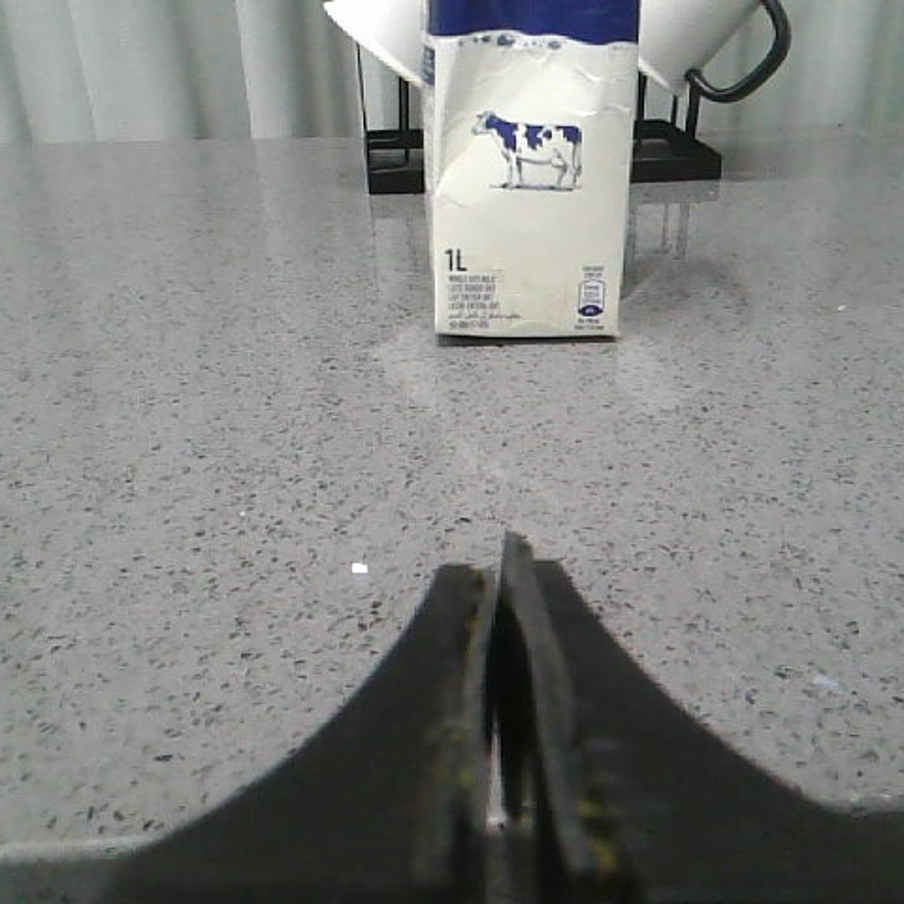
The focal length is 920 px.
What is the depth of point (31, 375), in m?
0.344
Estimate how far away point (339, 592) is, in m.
0.228
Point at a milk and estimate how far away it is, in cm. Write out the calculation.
Location: (526, 189)
Endpoints: (424, 170), (629, 170)
Span in the image = 629 - 424 = 205 px
True span: about 7.4 cm
Depth = focal length * true span / span in the image = 920 * 7.4 / 205 = 33.2 cm
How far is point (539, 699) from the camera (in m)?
0.084
